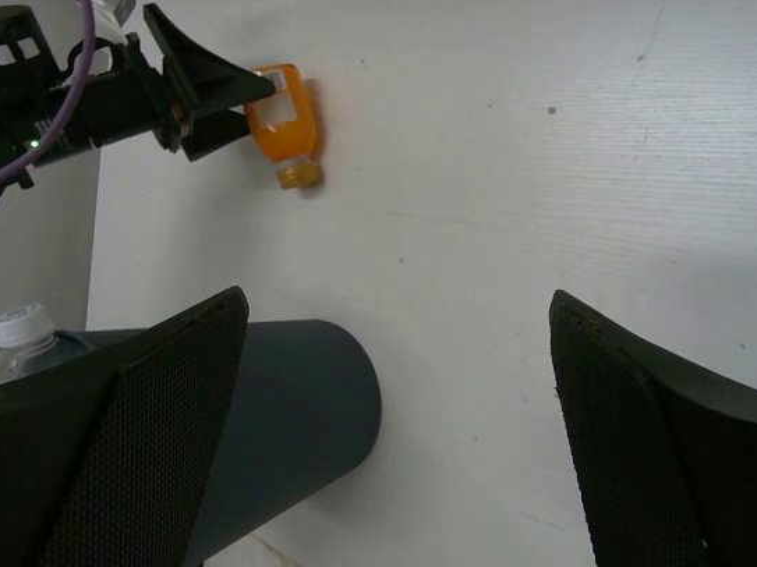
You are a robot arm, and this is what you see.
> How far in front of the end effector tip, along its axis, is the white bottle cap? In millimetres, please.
89
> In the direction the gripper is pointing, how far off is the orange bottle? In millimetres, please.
345
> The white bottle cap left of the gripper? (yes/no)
yes
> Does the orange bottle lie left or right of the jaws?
left
